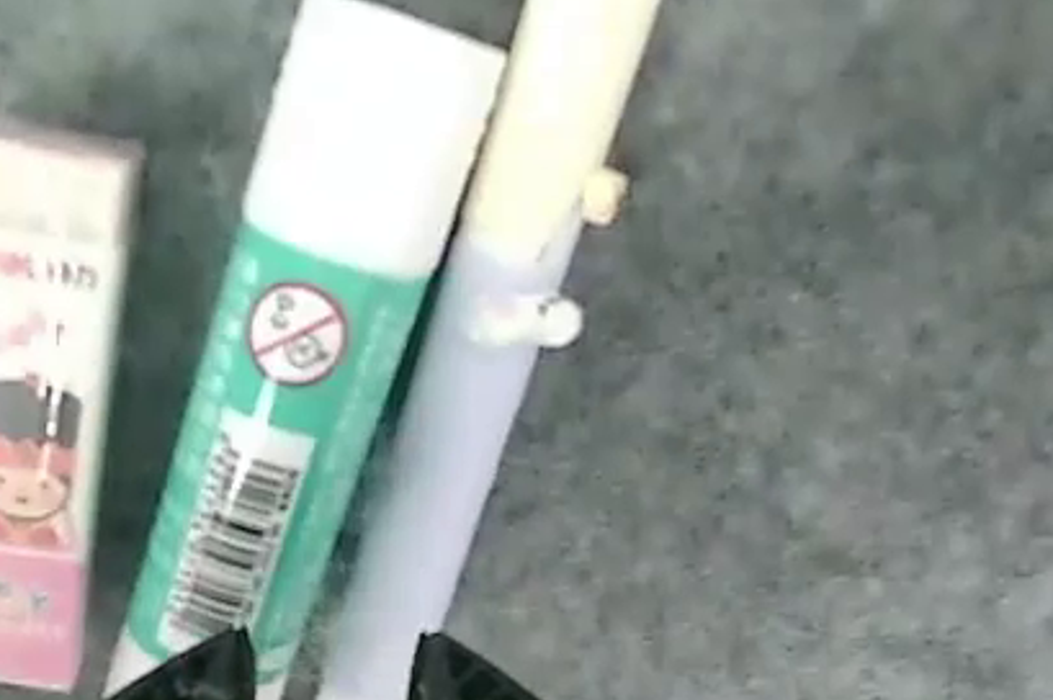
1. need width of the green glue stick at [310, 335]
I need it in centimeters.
2.0 cm
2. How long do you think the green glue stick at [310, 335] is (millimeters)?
70 mm
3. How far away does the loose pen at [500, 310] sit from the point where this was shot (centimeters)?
12.3 cm
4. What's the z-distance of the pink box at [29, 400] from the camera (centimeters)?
12.0 cm
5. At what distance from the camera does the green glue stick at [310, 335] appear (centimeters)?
11.7 cm
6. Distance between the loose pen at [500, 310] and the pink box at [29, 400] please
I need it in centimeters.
5.0 cm
